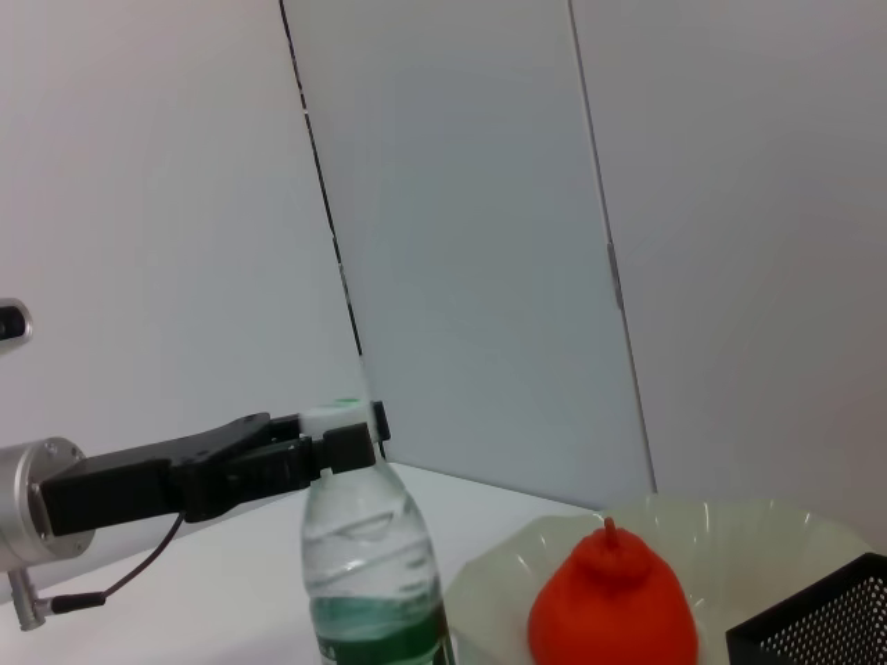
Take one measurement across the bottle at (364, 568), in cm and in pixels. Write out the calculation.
Real span ≈ 5.8 cm
Edges: (303, 580), (433, 556)
Span in pixels = √((433 - 303)² + (580 - 556)²) = 132 px
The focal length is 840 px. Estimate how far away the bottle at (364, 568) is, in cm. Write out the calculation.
Depth = focal length × real span / span in pixels = 840 × 5.8 / 132 = 36.9 cm
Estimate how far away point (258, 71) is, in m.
0.867
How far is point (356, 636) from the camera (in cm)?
35.8
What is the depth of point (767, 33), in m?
0.468
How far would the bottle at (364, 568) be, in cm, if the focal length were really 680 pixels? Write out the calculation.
Depth = focal length × real span / span in pixels = 680 × 5.8 / 132 = 29.9 cm
